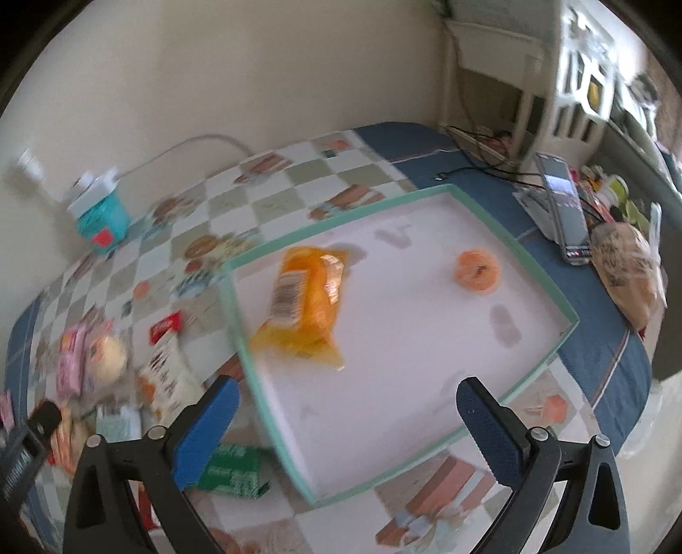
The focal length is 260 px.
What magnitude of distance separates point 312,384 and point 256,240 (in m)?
0.187

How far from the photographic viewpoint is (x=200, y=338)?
0.234 metres

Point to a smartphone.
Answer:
(563, 209)

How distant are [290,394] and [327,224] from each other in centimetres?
17.4

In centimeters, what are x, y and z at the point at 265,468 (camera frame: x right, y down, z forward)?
(-6.4, 13.4, 17.1)

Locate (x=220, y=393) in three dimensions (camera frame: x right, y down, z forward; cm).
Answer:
(-4.8, 3.5, 8.7)

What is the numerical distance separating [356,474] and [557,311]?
0.826ft

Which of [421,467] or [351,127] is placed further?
[351,127]

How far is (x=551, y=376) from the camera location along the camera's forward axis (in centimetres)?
19.1

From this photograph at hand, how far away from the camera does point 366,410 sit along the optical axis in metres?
0.193

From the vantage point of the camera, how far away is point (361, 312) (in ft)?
0.782

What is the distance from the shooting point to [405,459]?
171mm

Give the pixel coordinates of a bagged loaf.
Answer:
[627,273]

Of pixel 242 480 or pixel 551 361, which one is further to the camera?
pixel 551 361

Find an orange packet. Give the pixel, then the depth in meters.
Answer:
(305,294), 0.200 meters

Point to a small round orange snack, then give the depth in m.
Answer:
(476, 269), 0.227 m

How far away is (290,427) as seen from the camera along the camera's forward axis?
0.188 m

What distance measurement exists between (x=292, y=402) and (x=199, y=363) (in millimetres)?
102

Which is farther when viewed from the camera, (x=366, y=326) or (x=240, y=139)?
(x=240, y=139)

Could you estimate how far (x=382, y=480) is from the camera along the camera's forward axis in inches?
5.86

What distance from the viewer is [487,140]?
1.487 feet
